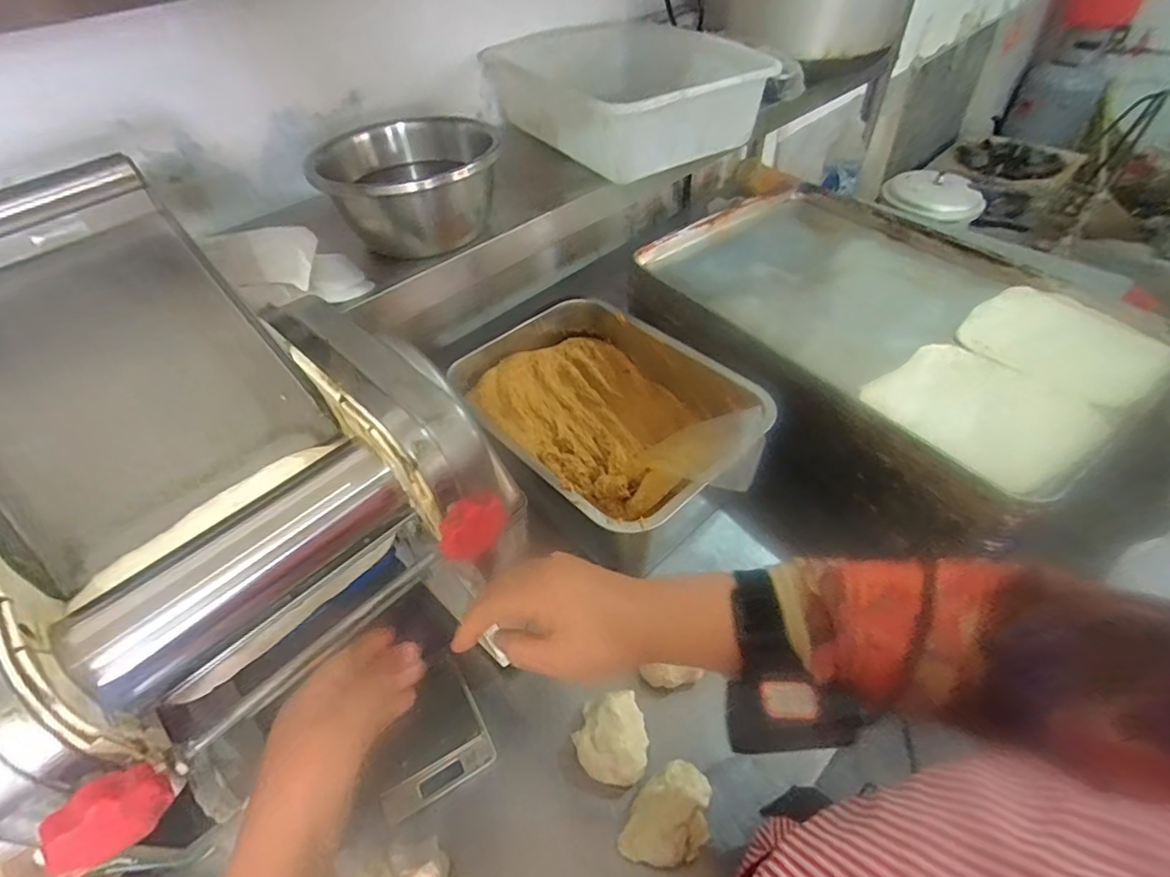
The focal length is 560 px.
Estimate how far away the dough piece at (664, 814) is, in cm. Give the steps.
Opposite edges: (674, 759), (674, 868)
True span ~ 9.3 cm
Apparent span = 868 - 759 = 109 px
Depth = focal length * true span / apparent span = 560 * 9.3 / 109 = 47.8 cm
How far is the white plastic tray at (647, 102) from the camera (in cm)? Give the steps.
Opposite edges: (496, 100), (781, 68)
True span ~ 38.2 cm
Apparent span = sqrt((781 - 496)**2 + (100 - 68)**2) = 287 px
Depth = focal length * true span / apparent span = 560 * 38.2 / 287 = 74.5 cm
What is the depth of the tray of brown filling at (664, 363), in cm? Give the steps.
Opposite edges: (481, 346), (743, 491)
True span ~ 36.5 cm
Apparent span = sqrt((743 - 481)**2 + (491 - 346)**2) = 299 px
Depth = focal length * true span / apparent span = 560 * 36.5 / 299 = 68.4 cm
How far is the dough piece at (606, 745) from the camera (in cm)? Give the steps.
Opposite edges: (614, 690), (614, 787)
True span ~ 9.1 cm
Apparent span = 787 - 690 = 97 px
Depth = focal length * true span / apparent span = 560 * 9.1 / 97 = 52.5 cm
